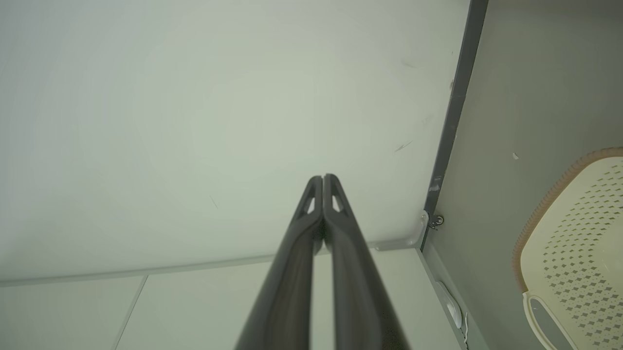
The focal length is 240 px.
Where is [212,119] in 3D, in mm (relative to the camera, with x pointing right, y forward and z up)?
(-268, 662, 148)

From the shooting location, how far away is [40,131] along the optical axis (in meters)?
0.63

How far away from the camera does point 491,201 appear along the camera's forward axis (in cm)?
63.2

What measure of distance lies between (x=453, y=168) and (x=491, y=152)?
7.10 inches

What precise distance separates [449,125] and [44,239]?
59.73 inches

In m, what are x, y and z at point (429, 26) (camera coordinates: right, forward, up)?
(0.283, 0.564, 0.351)

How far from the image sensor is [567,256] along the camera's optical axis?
0.38 meters

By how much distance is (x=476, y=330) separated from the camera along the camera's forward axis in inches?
29.72

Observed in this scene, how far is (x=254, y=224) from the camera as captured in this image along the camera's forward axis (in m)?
0.92

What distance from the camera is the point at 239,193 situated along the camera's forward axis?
82.5cm

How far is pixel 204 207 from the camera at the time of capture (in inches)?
33.50

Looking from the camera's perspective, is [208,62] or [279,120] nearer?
[208,62]

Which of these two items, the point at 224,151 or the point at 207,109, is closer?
the point at 207,109

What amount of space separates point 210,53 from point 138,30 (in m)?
0.15

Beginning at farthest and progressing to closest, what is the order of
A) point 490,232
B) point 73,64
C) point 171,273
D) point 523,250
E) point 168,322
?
point 171,273, point 168,322, point 490,232, point 73,64, point 523,250

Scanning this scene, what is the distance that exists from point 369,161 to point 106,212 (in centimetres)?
92.2

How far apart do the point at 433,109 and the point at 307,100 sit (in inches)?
14.42

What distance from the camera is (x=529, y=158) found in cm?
50.1

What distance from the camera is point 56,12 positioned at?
0.47m

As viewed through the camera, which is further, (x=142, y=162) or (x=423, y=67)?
(x=142, y=162)

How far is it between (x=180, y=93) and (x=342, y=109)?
0.43 m

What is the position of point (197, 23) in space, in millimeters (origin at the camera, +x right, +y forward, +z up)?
(-248, 521, 332)

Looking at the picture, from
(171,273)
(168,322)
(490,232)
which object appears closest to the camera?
(490,232)
